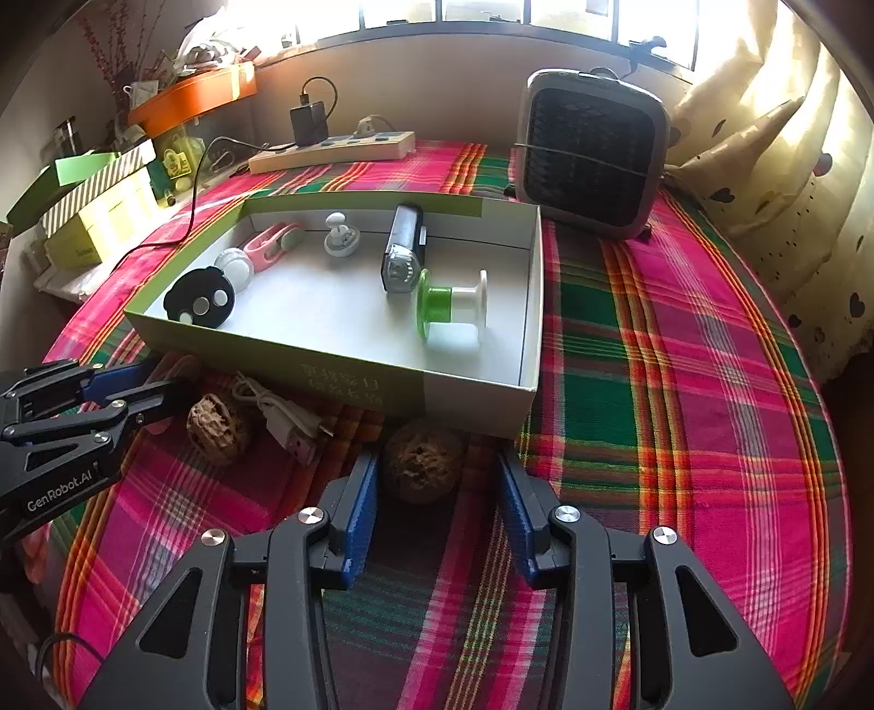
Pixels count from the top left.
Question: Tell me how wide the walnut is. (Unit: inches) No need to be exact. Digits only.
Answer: 1

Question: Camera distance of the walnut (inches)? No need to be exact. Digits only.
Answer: 4

